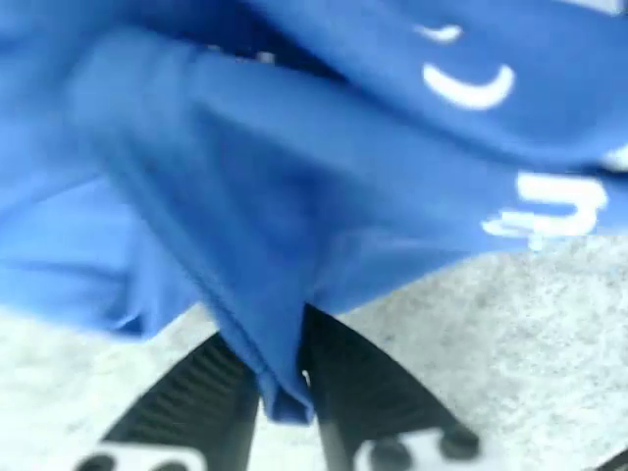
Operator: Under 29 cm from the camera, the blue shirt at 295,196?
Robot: yes
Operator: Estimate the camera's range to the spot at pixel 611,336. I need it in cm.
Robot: approximately 18.0 cm
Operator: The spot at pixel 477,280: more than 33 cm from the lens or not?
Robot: no
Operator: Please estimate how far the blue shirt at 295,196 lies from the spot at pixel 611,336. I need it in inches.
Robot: approximately 5.7 in
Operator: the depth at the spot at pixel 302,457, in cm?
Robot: approximately 20.7 cm
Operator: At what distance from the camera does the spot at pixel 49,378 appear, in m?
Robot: approximately 0.176 m
